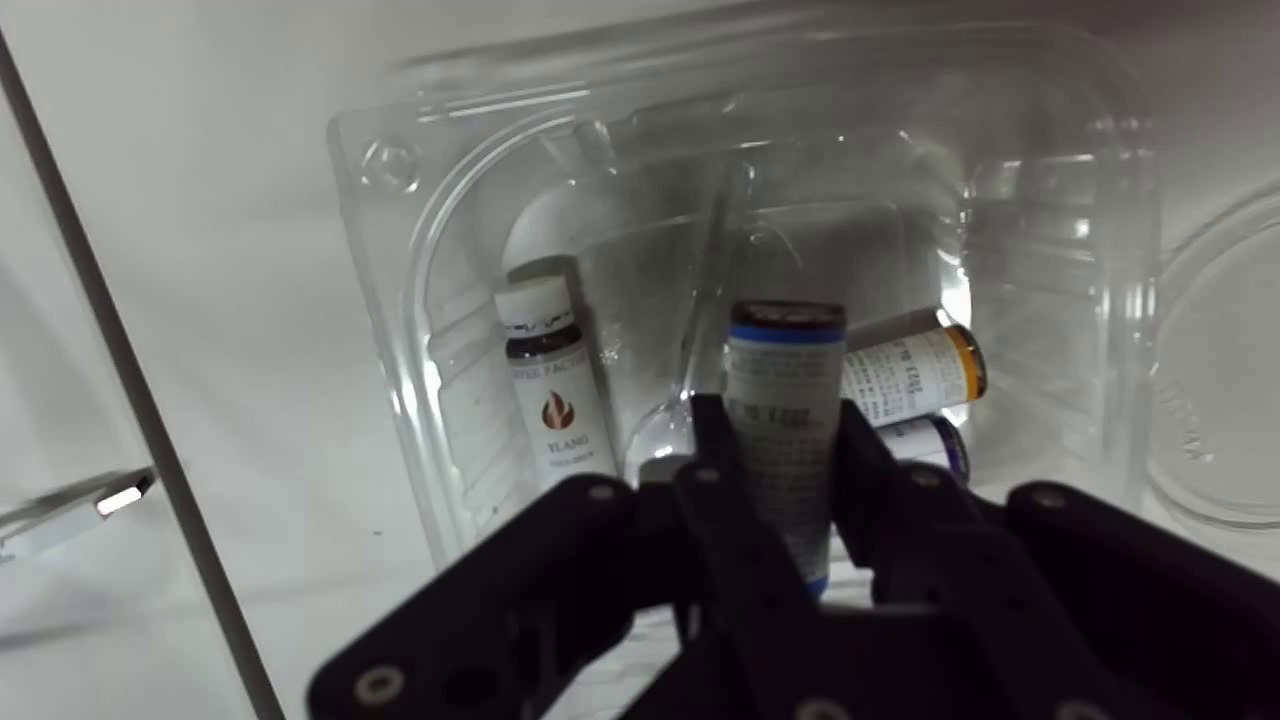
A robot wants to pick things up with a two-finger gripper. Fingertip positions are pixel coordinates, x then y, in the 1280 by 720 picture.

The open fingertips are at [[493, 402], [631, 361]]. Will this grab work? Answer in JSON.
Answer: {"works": true}

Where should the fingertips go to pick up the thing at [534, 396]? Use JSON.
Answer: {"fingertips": [[490, 387], [627, 350]]}

